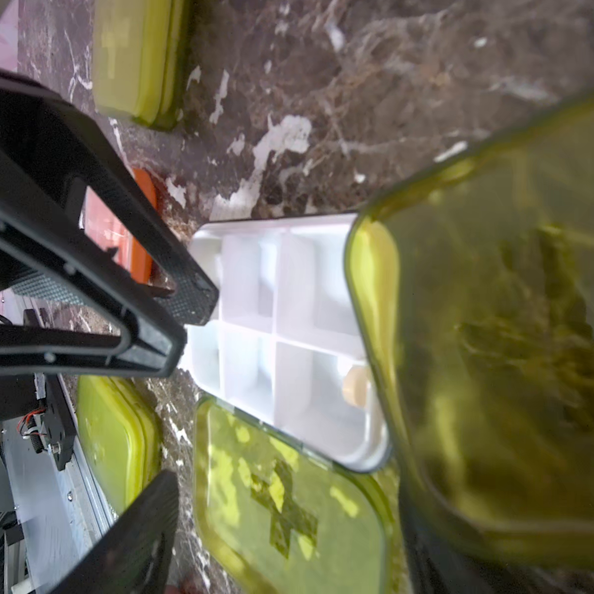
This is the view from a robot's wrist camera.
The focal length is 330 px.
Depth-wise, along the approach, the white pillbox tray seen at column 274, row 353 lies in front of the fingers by 2cm.
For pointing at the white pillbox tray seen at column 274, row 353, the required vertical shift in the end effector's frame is up.
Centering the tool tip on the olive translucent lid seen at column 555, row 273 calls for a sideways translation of 6cm to the right.
